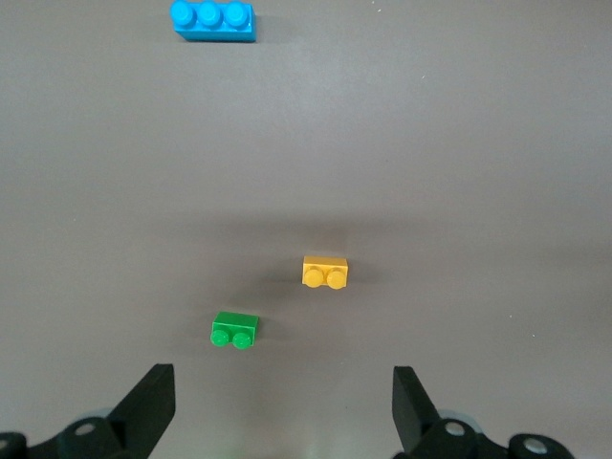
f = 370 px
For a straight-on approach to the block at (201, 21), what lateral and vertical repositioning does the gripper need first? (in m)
left: 0.119 and up: 0.290
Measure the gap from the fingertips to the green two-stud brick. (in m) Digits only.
0.394
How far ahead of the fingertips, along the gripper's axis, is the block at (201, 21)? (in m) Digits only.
0.301
